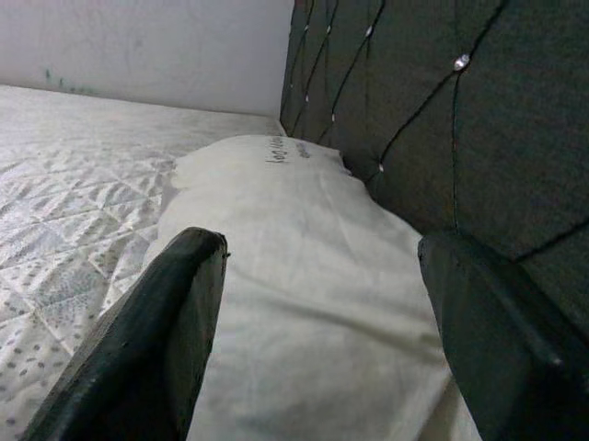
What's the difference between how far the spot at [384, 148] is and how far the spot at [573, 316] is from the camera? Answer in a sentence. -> The range offset of the spot at [384, 148] beyond the spot at [573, 316] is 292 mm.
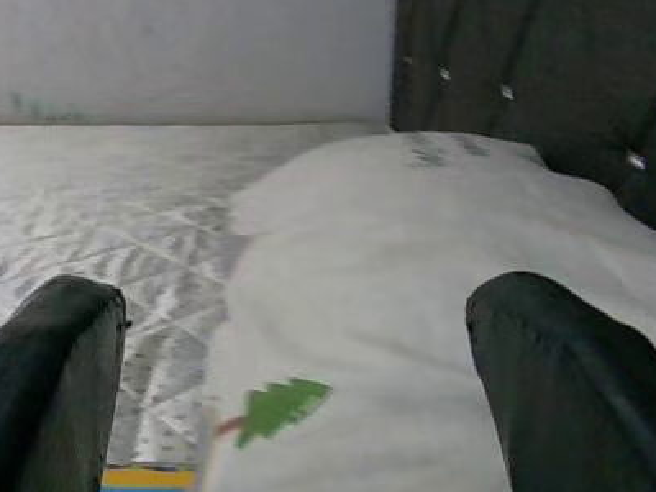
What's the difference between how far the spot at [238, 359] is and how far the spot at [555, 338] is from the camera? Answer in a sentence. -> The range offset of the spot at [238, 359] beyond the spot at [555, 338] is 272 mm.
